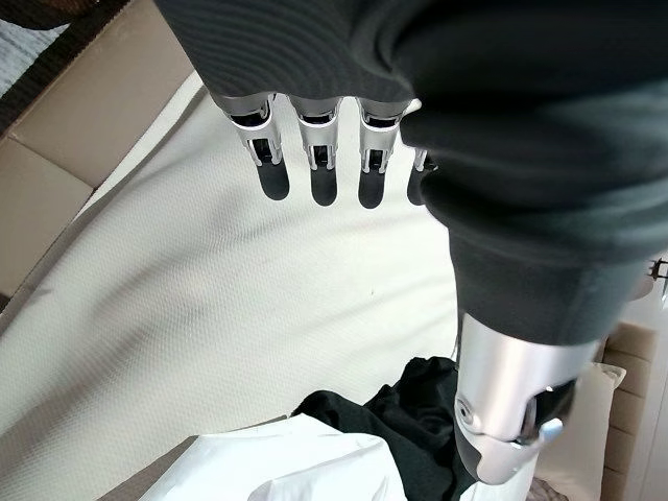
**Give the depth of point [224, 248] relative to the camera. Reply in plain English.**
Estimated at 0.273 m.

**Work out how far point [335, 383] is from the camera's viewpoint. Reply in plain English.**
About 0.328 m from the camera.

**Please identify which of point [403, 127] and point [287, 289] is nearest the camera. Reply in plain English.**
That's point [403, 127].

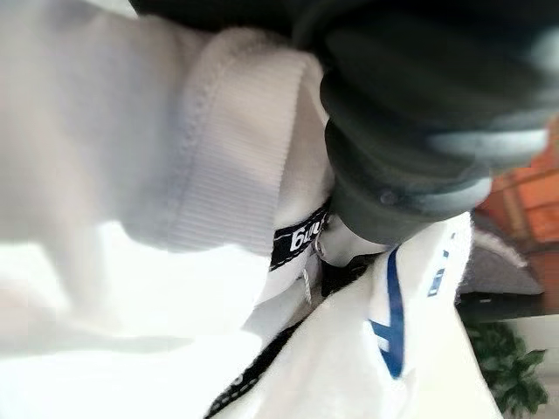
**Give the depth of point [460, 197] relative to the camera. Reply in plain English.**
Estimated at 0.071 m.

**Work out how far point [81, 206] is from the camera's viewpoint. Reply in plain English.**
About 0.062 m from the camera.

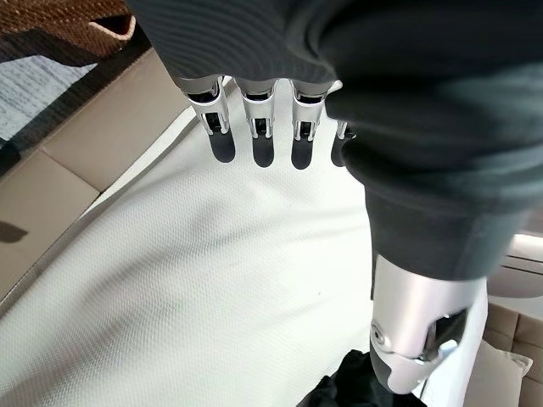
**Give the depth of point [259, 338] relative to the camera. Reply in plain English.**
Estimated at 0.280 m.

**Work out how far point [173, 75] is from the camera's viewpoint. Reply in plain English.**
About 0.098 m from the camera.

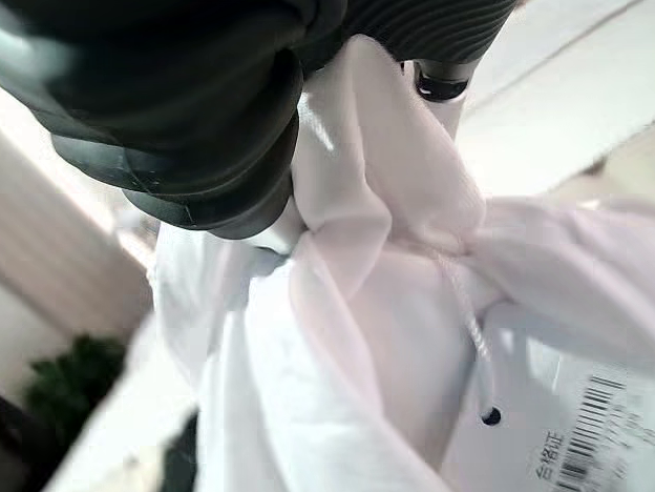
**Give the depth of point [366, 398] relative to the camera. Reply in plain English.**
Estimated at 0.090 m.

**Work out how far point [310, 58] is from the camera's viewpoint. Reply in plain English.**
About 0.070 m from the camera.

